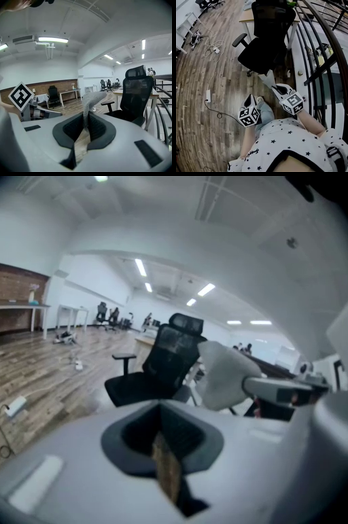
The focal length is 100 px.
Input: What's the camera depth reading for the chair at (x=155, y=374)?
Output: 97.2 centimeters
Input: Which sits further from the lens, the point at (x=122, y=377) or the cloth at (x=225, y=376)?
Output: The point at (x=122, y=377)
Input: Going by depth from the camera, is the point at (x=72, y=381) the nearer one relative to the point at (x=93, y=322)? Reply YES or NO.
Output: YES
